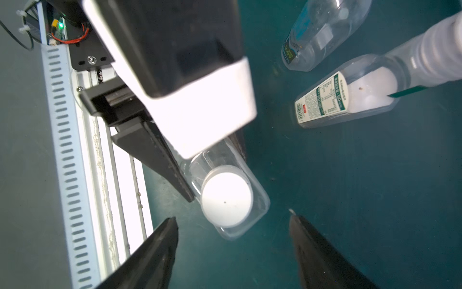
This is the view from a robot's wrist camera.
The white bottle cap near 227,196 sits 111 mm from the camera.
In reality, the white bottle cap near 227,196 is 36 mm wide.
